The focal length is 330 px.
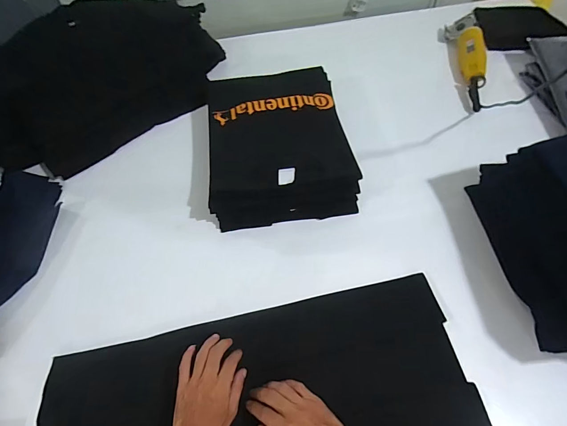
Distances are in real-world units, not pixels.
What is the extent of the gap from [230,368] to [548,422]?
1.711 feet

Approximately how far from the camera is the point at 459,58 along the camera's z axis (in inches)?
36.21

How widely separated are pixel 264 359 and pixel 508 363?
427 millimetres

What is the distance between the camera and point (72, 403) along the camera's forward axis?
53.2 centimetres

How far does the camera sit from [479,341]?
596mm

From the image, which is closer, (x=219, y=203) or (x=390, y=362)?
(x=390, y=362)

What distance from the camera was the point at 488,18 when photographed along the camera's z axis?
1002 mm

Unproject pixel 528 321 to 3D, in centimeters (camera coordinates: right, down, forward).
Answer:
(44.8, 19.7, 61.1)

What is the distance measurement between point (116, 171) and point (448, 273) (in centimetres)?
74.7

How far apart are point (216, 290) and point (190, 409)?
0.245 m

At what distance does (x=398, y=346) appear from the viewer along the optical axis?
1.984 feet

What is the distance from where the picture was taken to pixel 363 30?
1020 mm

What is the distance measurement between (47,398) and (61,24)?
78.1cm

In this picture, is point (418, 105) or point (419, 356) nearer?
point (419, 356)

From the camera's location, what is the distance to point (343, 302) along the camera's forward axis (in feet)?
2.152

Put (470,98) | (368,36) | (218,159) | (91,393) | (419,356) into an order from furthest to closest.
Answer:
(368,36), (470,98), (218,159), (419,356), (91,393)

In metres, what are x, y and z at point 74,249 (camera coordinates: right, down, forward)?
(-0.418, 0.073, 0.667)

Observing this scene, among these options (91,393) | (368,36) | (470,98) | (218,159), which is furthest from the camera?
(368,36)

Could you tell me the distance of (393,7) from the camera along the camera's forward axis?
1.266 meters

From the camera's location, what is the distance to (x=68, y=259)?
0.661 meters

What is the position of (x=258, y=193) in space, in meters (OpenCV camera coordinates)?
(-0.051, -0.040, 0.678)

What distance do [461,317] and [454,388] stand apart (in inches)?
4.80
